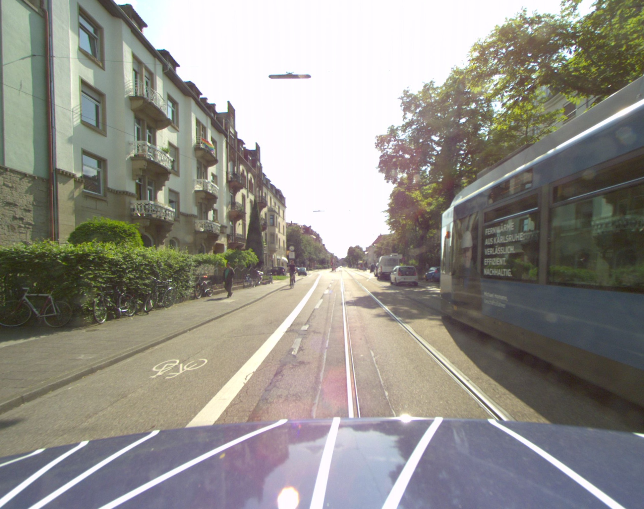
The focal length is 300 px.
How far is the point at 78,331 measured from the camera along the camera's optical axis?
7740 millimetres

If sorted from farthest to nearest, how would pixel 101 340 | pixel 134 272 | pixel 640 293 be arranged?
pixel 134 272 → pixel 101 340 → pixel 640 293

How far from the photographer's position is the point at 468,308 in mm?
5795

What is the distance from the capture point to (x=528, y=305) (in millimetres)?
3912

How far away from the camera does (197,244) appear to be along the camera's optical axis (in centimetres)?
2604

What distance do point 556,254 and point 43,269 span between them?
419 inches

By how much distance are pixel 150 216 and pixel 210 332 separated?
14.8 metres

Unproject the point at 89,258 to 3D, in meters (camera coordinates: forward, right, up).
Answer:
(8.33, -6.11, -0.13)

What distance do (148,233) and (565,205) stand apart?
21.6 metres

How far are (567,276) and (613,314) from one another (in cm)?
73

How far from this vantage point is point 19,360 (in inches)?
221

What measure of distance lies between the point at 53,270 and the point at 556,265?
10.4 metres

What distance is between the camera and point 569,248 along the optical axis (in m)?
3.33

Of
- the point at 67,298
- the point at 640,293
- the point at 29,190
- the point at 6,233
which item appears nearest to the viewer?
the point at 640,293

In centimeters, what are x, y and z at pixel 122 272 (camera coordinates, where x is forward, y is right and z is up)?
(922, -585, -55)

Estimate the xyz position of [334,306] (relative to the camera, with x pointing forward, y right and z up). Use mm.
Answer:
(12274, 555, -2123)

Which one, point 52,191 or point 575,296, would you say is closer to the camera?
point 575,296

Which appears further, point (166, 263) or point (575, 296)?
point (166, 263)

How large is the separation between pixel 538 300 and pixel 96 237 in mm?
12334

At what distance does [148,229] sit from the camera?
19.8m

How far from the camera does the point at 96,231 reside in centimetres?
1061

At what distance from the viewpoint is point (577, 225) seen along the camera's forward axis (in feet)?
10.5

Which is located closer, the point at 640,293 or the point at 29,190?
the point at 640,293
